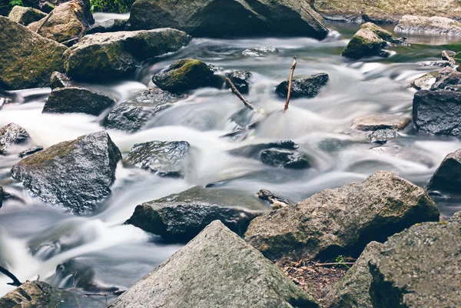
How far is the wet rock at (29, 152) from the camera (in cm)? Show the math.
Opposite edges: (18, 156), (42, 146)
Real size ≈ 37.9 cm
Size in the image = √((42 - 18)² + (156 - 146)²) = 26 px
Focal length ≈ 480 px
Distance from the camera = focal length · real size / size in the image = 480 · 37.9 / 26 = 699.7 cm
